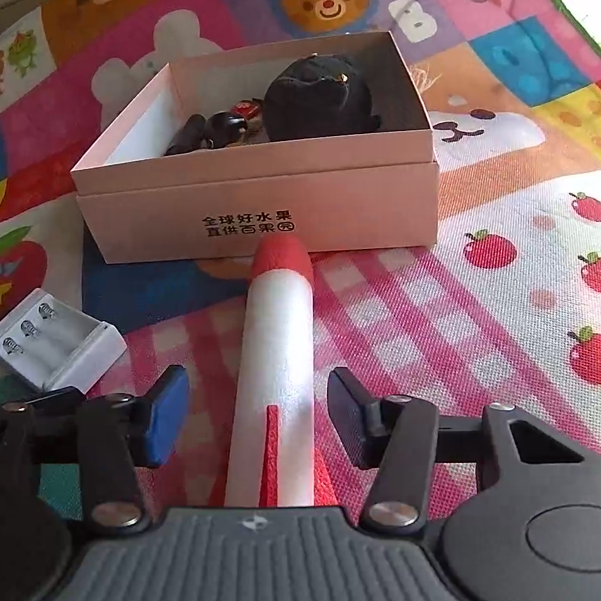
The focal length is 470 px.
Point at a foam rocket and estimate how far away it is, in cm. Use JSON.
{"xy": [270, 350], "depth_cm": 16.4}
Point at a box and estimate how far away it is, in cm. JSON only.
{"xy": [365, 191], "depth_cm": 22.6}
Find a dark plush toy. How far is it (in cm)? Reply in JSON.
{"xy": [319, 97], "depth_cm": 25.8}
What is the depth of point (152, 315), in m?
0.246
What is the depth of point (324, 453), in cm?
16.6
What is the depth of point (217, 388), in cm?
20.1
